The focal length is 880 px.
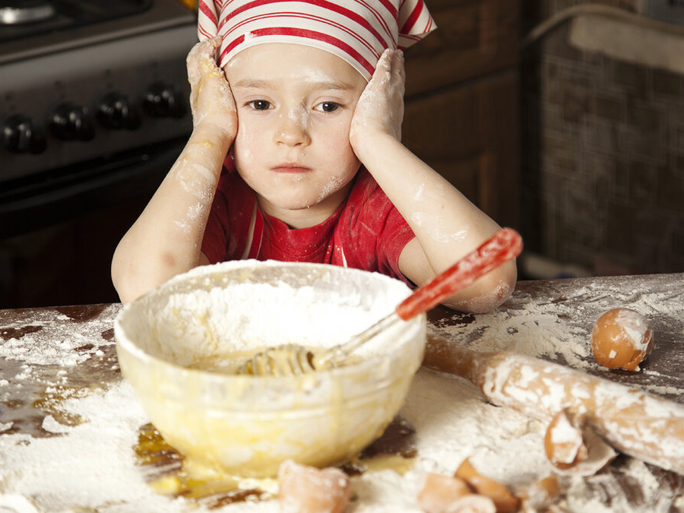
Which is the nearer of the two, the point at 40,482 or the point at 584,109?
the point at 40,482

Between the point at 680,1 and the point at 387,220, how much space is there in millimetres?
1495

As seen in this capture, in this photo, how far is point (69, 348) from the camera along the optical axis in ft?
3.17

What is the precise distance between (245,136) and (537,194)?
1897 mm

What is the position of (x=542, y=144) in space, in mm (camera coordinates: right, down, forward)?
(639, -356, 2801)

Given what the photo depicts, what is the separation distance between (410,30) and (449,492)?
81 cm

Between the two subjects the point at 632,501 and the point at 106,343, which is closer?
the point at 632,501

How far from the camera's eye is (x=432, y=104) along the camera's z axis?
2.41m

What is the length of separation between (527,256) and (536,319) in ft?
6.31

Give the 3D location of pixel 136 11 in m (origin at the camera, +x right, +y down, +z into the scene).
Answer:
(-0.43, -0.52, 1.87)

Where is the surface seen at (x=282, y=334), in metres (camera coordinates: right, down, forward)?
(-0.06, 0.08, 0.88)

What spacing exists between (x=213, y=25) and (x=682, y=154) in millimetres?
1605

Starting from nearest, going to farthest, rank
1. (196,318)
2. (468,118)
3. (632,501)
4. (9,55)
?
(632,501)
(196,318)
(9,55)
(468,118)

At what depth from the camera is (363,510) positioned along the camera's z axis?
67 centimetres

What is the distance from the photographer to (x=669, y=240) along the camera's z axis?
2.52m

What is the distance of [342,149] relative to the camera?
113 cm

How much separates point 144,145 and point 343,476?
138cm

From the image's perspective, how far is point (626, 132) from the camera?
2.53 metres

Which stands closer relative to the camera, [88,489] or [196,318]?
[88,489]

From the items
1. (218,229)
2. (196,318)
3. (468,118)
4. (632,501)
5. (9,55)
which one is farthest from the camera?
(468,118)

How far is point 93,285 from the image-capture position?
1.98 metres

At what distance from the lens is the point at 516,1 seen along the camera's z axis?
252 centimetres

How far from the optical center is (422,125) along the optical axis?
2.41 m
